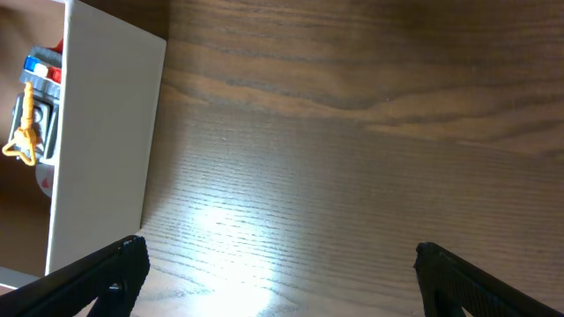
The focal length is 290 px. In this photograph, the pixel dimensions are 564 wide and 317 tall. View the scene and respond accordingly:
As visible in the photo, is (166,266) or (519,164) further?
(166,266)

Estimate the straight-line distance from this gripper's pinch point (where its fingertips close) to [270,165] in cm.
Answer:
16.8

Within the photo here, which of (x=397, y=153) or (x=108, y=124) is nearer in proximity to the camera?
(x=108, y=124)

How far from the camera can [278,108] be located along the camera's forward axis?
0.826 ft

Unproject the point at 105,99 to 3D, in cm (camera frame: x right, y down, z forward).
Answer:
(-12.0, -4.0, 19.6)

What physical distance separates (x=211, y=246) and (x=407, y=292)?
0.19 metres

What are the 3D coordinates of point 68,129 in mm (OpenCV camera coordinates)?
(-129, -17, 174)

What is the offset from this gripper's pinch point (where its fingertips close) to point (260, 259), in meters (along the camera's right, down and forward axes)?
(-0.018, 0.064, 0.181)

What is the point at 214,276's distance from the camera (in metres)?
0.28

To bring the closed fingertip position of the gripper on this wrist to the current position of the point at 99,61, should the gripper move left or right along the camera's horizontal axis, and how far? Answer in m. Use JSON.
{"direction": "left", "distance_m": 0.114}

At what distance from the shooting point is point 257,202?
26.8 centimetres

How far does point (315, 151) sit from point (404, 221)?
0.336 feet

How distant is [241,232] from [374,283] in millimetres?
135

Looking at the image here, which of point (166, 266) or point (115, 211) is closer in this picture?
point (115, 211)

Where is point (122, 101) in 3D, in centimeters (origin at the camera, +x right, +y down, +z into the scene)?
(-11.9, -4.2, 21.5)

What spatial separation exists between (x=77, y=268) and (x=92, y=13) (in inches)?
6.15

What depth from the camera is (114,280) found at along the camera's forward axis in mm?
79

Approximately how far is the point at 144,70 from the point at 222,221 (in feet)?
0.49

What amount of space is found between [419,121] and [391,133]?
0.079 feet

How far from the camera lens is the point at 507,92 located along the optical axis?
23.1 cm

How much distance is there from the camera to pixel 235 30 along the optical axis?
0.805ft

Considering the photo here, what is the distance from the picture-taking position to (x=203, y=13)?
9.68 inches

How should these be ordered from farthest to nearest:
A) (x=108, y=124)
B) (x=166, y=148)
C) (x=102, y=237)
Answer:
(x=166, y=148) → (x=102, y=237) → (x=108, y=124)

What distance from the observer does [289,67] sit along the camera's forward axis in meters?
0.24

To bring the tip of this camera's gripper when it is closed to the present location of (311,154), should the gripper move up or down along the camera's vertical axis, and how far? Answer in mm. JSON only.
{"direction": "up", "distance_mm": 37}

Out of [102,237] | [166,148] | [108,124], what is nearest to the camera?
[108,124]

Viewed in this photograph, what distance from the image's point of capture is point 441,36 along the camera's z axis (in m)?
0.23
